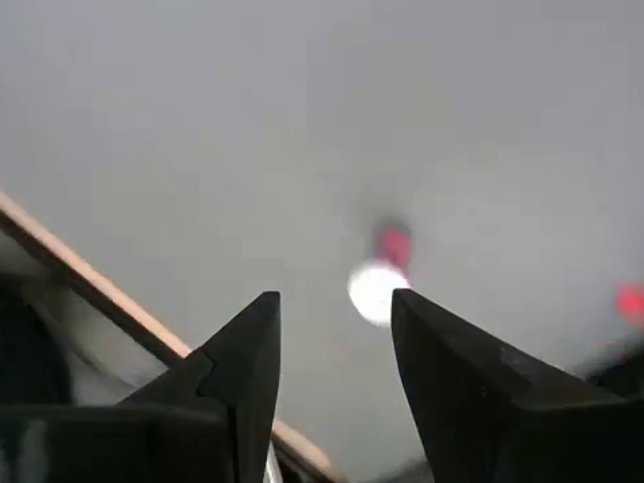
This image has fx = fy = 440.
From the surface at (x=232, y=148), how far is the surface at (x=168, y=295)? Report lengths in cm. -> 14.4 centimetres
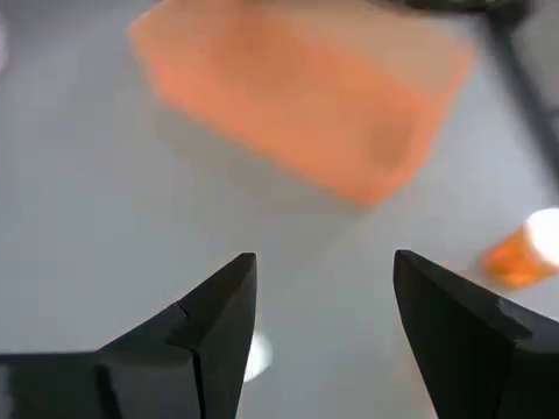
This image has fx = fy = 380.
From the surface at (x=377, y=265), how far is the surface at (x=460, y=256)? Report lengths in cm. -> 6.6 centimetres
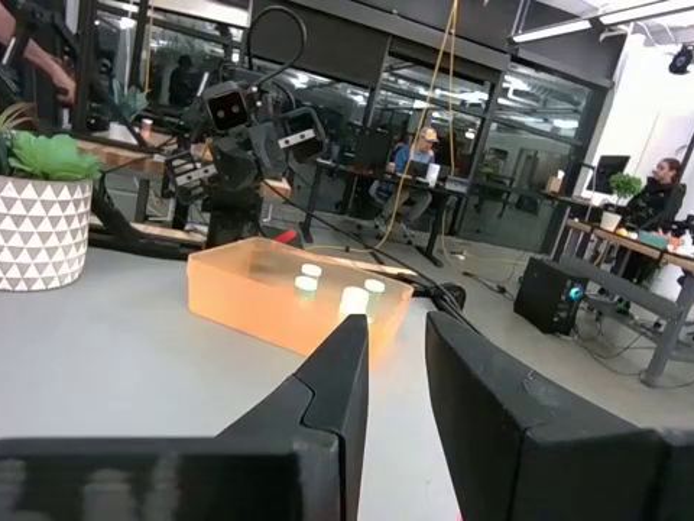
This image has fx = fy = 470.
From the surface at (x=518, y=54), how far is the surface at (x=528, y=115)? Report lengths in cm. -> 61.4 centimetres
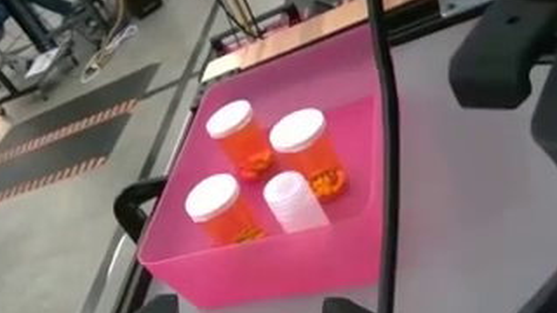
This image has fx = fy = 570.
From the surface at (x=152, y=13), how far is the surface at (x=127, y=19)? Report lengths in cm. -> 20.5 centimetres
